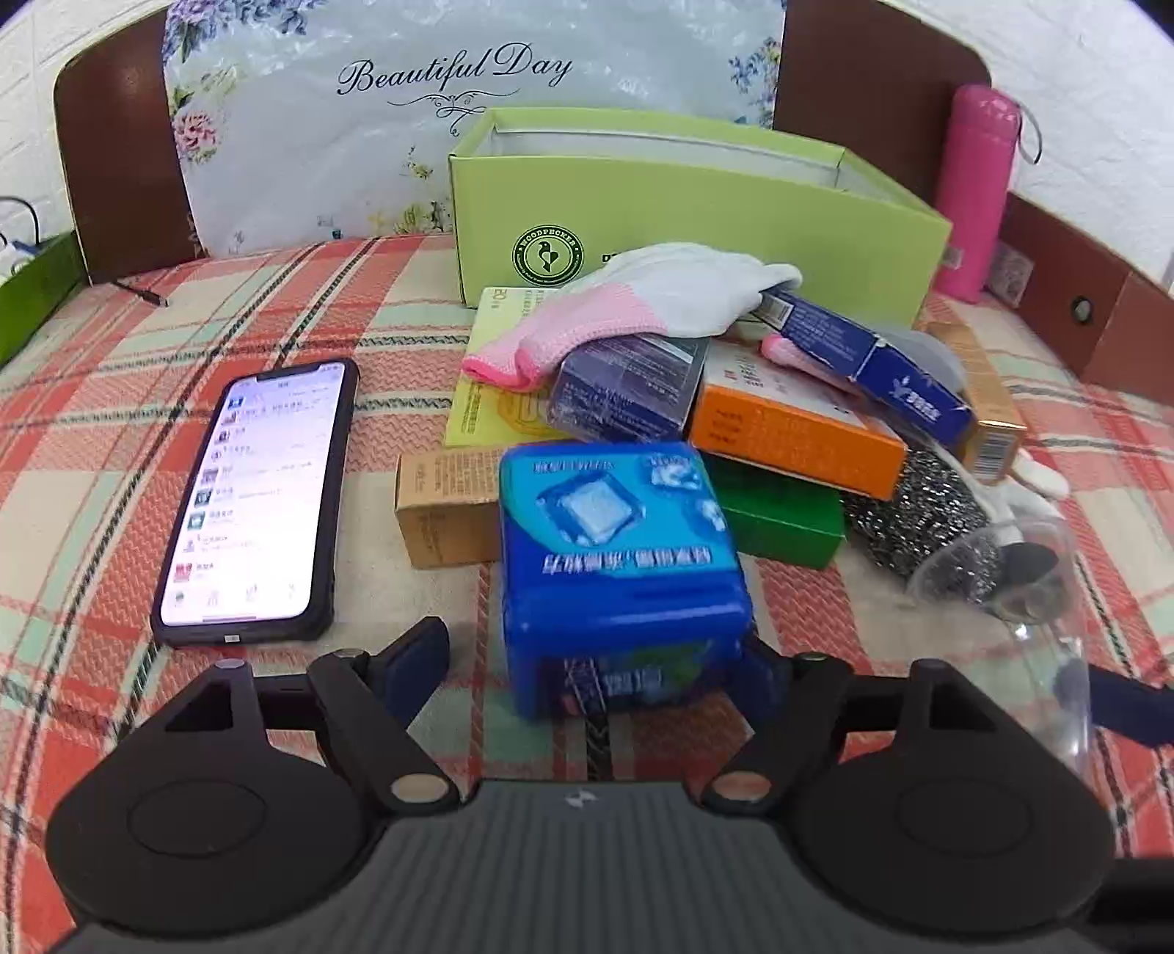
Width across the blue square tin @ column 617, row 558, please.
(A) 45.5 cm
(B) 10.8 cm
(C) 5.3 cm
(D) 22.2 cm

(C) 5.3 cm

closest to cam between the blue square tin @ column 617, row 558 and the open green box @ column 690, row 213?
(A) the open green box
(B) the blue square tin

(B) the blue square tin

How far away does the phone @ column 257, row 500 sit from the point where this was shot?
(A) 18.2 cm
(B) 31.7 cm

(A) 18.2 cm

